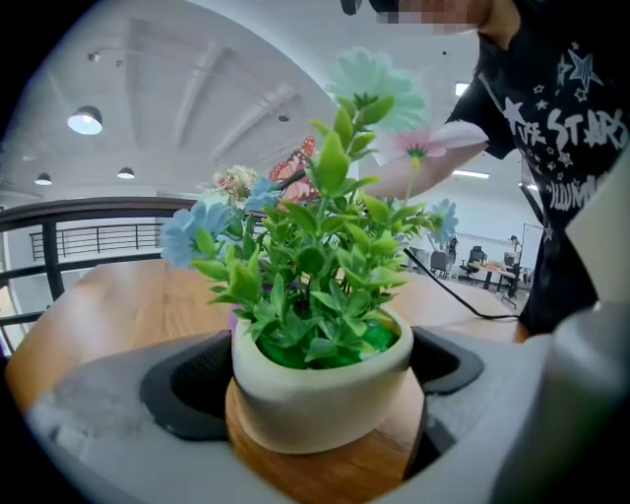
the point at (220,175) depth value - 0.35 m
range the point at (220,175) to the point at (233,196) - 0.07 m
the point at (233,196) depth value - 0.39 m
